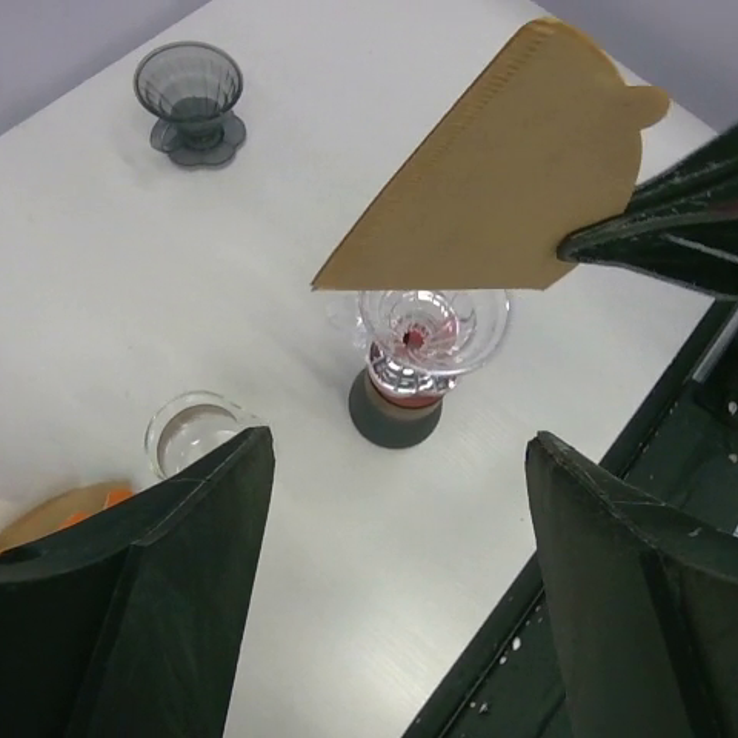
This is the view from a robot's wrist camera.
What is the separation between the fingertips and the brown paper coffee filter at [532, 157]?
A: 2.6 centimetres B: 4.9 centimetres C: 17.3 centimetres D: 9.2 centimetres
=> D
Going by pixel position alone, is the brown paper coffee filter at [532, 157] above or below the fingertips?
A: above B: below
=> A
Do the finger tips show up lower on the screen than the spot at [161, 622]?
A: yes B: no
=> B
